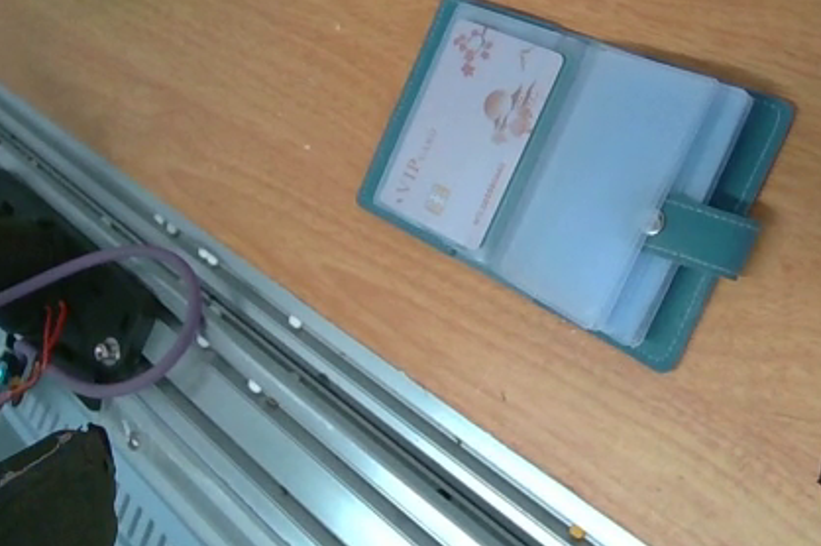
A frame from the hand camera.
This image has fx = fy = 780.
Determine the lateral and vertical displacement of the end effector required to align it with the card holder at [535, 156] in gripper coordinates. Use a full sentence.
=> To center the card holder at [535, 156] on the tool axis, the gripper moves 26 millimetres to the right and 43 millimetres down.
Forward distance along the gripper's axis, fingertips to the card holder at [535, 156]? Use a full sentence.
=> In the pointing direction, the distance still to close between the jaws and the card holder at [535, 156] is 205 millimetres.
